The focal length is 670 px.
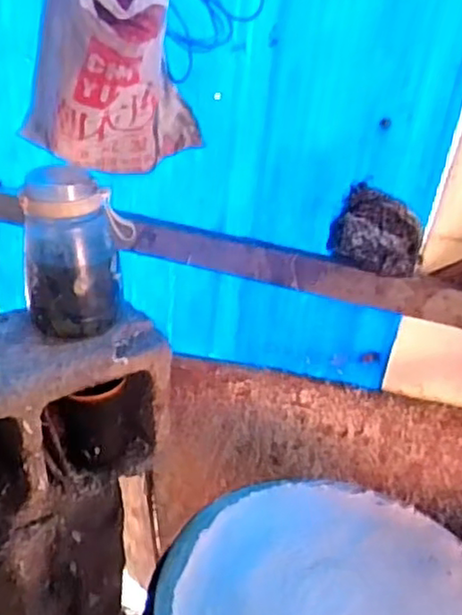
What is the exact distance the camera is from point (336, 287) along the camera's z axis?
0.851 metres

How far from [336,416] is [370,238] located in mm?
313

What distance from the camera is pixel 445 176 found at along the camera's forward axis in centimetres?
78.8

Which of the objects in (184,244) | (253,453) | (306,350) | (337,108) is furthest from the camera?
(253,453)

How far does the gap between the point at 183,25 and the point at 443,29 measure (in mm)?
278

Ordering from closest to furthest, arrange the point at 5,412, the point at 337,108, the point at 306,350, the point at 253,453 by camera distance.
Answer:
the point at 5,412 → the point at 337,108 → the point at 306,350 → the point at 253,453

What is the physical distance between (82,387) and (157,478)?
49.8cm

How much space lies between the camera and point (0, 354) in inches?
30.23

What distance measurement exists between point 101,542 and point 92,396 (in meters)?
0.263

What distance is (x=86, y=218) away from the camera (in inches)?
29.97

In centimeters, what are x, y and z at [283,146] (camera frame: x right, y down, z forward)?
(6.4, -19.9, 83.3)

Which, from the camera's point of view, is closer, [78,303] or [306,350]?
[78,303]

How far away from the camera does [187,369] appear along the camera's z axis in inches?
40.64

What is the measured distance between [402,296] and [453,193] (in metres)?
0.133

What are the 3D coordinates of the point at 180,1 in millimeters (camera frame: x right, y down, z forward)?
(-58, -341, 746)

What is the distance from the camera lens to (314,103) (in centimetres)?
79.2

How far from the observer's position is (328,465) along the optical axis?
1.048m

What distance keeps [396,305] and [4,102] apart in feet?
1.924

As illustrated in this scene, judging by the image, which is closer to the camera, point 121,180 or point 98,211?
point 98,211

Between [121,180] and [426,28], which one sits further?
[121,180]

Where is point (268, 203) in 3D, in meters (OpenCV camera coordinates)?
(0.048, -0.136, 0.877)

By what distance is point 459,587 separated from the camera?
0.726 m

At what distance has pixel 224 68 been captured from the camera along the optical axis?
0.808 meters
